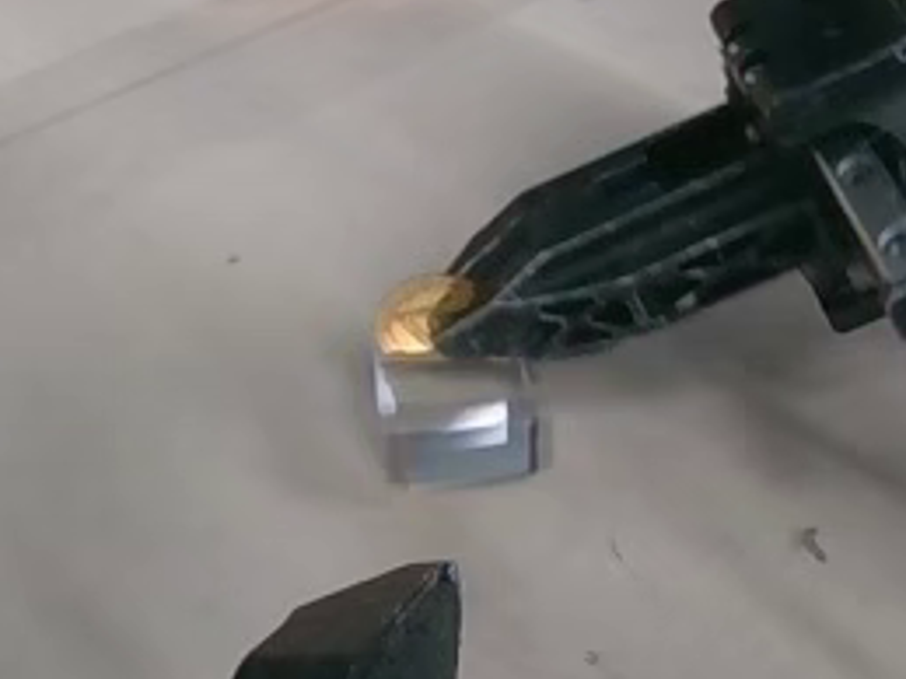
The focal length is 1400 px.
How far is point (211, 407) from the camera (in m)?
0.287
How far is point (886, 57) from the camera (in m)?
0.222
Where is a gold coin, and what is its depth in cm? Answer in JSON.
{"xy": [428, 299], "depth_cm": 27.3}
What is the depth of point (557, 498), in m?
0.277
